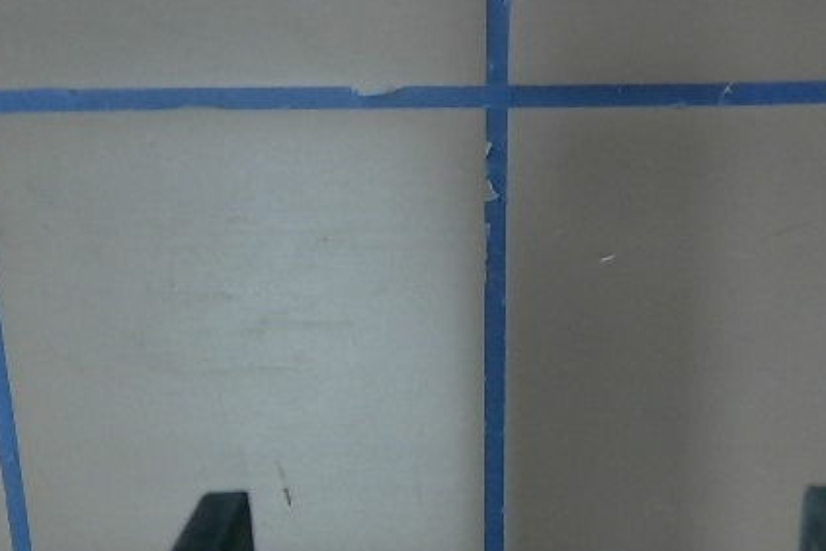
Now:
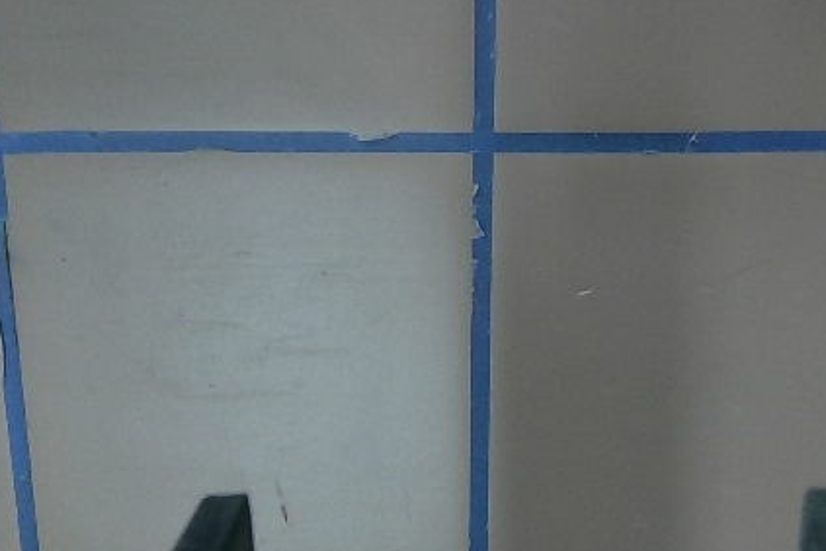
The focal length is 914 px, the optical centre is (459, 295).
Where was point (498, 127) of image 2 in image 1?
[513, 80]
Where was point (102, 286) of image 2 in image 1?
[87, 256]
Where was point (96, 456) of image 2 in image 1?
[86, 437]
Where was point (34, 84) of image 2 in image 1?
[8, 38]
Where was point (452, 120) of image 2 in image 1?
[462, 72]
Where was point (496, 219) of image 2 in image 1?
[511, 180]
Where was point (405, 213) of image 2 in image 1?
[411, 175]
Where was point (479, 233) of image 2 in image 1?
[492, 195]
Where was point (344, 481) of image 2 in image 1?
[350, 462]
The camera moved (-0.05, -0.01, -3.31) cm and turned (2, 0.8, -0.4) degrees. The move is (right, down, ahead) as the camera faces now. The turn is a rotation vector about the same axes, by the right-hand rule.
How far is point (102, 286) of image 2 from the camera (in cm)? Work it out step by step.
In image 1: (87, 256)
Lens distortion: small
Corrected for the turn = (87, 256) rotated by (-2, -0.8, 0.4) degrees = (73, 285)
Parallax in x = 73 - 102 = -29 px
Pixels from centre = 73 - 459 = -386 px
Depth = (focal length * move right - pixels from centre * move ahead) / parallax = (914 * (-0.05) - (-386) * (-3.31)) / (-29) = (-45.7 - 1277.66) / (-29) = -1323.36 / (-29) = 45.6 cm
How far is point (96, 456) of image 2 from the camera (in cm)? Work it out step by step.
In image 1: (86, 437)
Lens distortion: small
Corrected for the turn = (86, 437) rotated by (-2, -0.8, 0.4) degrees = (68, 468)
Parallax in x = 68 - 96 = -28 px
Pixels from centre = 68 - 459 = -391 px
Depth = (focal length * move right - pixels from centre * move ahead) / parallax = (914 * (-0.05) - (-391) * (-3.31)) / (-28) = (-45.7 - 1294.21) / (-28) = -1339.91 / (-28) = 47.9 cm
